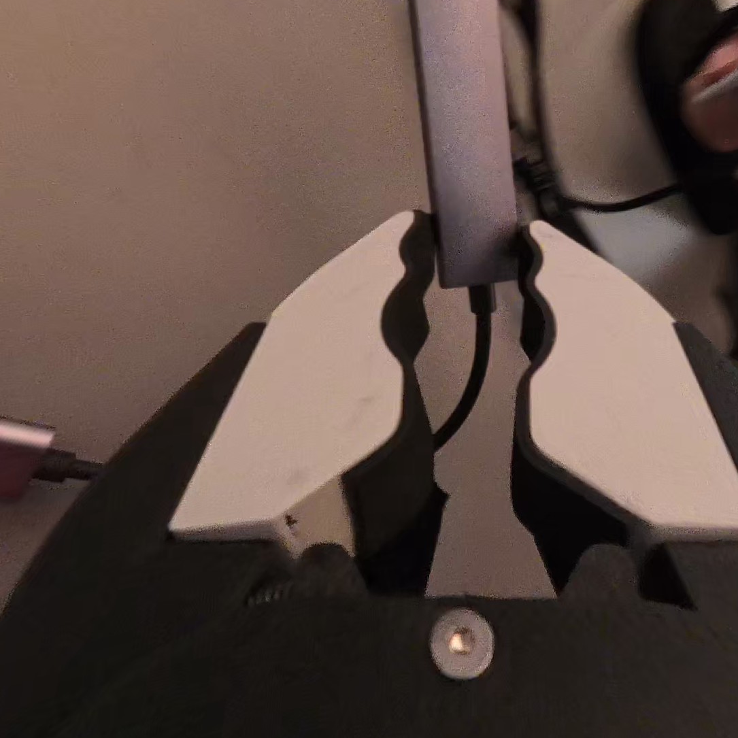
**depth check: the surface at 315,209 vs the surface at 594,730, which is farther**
surface at 315,209

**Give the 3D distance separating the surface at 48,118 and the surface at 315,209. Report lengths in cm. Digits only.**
7.6

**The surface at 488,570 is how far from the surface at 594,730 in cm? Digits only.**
22.4

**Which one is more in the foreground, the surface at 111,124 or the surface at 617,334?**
surface at 617,334

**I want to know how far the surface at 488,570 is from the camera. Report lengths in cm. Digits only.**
26.2

